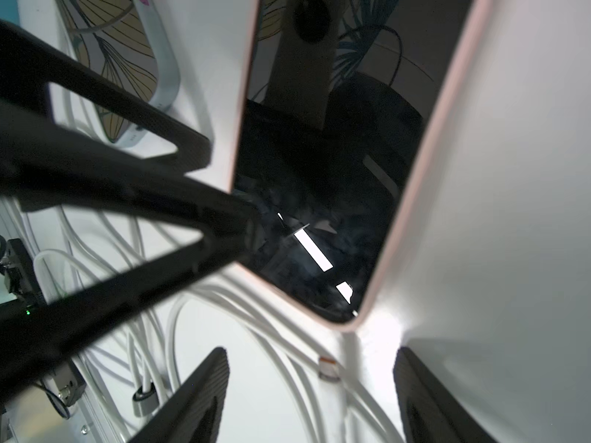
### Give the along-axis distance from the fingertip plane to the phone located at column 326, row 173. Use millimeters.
33

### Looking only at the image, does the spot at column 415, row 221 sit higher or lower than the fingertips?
higher

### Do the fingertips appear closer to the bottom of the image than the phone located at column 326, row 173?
yes

